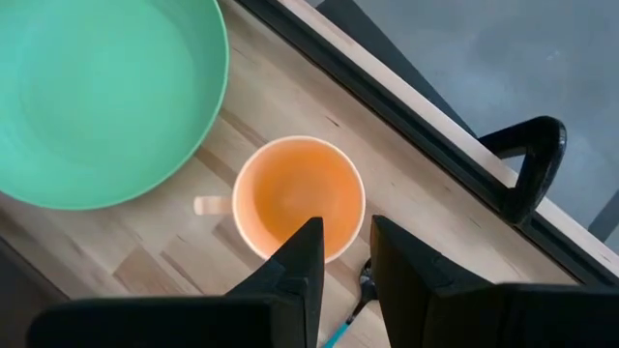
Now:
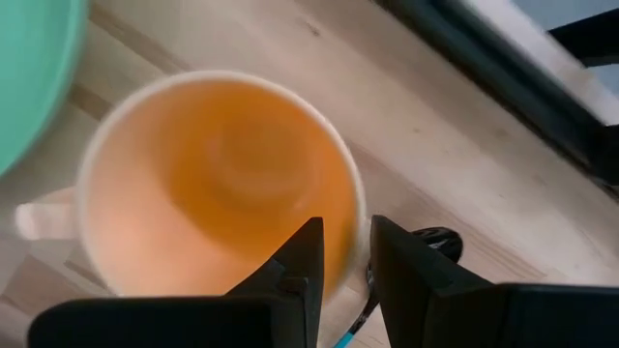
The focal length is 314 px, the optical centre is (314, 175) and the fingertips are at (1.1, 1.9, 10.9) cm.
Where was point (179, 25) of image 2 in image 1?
[263, 118]
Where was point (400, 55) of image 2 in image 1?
[383, 139]
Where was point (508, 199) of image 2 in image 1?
[454, 233]
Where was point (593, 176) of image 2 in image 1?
[503, 218]
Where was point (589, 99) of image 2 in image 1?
[498, 173]
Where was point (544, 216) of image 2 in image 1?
[478, 246]
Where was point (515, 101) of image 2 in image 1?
[451, 169]
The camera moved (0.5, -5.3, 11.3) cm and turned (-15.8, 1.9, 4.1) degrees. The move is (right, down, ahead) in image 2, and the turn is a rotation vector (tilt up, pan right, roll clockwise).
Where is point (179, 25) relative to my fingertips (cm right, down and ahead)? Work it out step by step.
Same point in image 1: (263, 118)
Lens distortion: small
Corrected for the turn = (263, 118) rotated by (15.8, -1.9, -4.1) degrees = (239, 25)
Shift in x = 239 - 179 = 60 px
Pixels from centre = 239 - 314 = -75 px
Depth = (focal length × move right - pixels from centre × move ahead) / shift = (314 × 0.5 - (-75) × 11.3) / 60 = (157 - (-847.5)) / 60 = 1004.5 / 60 = 16.7 cm
Right of the camera ≈ -7.3 cm
Down from the camera ≈ -8.1 cm
From the fingertips = (right, down, depth) - fingertips = (-7.3, -8.1, 16.7) - (1.1, 1.9, 10.9) = (-8.4, -10.0, 5.8) cm
Between the fingers? no
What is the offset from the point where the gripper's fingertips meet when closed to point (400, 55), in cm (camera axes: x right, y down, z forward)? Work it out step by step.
Same point in image 1: (383, 139)
Lens distortion: small
Corrected for the turn = (383, 139) rotated by (15.8, -1.9, -4.1) degrees = (371, 42)
Shift in x = 371 - 400 = -29 px
Pixels from centre = 371 - 314 = 57 px
Depth = (focal length × move right - pixels from centre × move ahead) / shift = (314 × 0.5 - 57 × 11.3) / (-29) = (157 - 644.1) / (-29) = -487.1 / (-29) = 16.8 cm
Right of the camera = (x - centre x) × depth / focal length = (400 - 314) × 16.8 / 314 = 4.6 cm
Down from the camera = (y - centre y) × depth / focal length = (55 - 175) × 16.8 / 314 = -6.4 cm
From the fingertips = (right, down, depth) - fingertips = (4.6, -6.4, 16.8) - (1.1, 1.9, 10.9) = (3.5, -8.3, 5.9) cm
Between the fingers? no
